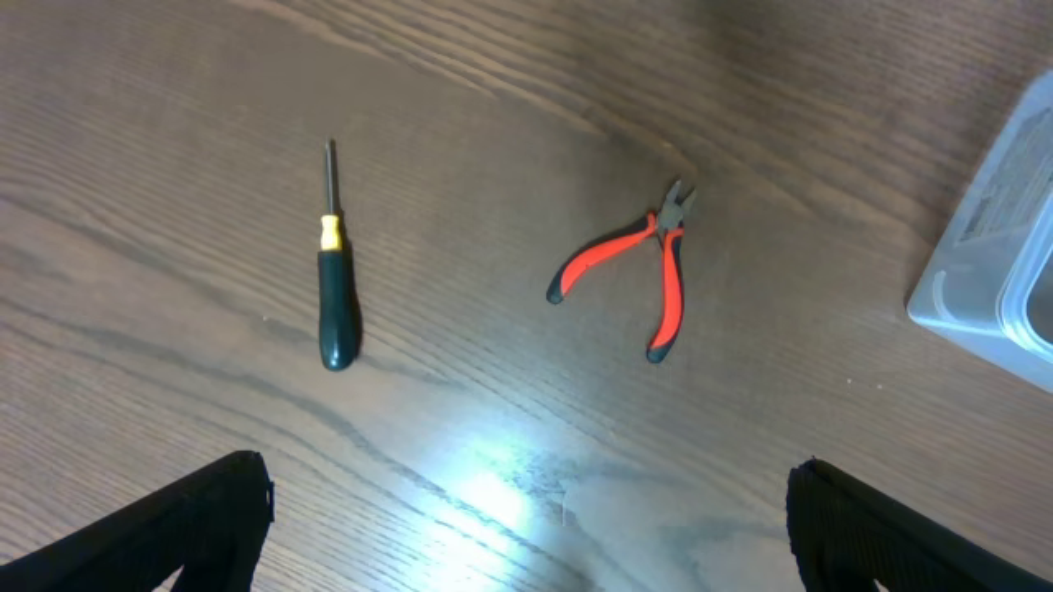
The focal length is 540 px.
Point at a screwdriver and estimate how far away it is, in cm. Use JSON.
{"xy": [338, 303], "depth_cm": 33.8}
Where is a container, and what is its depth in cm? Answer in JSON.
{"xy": [981, 298], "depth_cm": 24.7}
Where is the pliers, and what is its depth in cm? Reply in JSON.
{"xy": [660, 224], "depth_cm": 32.7}
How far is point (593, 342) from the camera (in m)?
0.336
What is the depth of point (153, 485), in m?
0.365
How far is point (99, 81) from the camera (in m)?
0.378
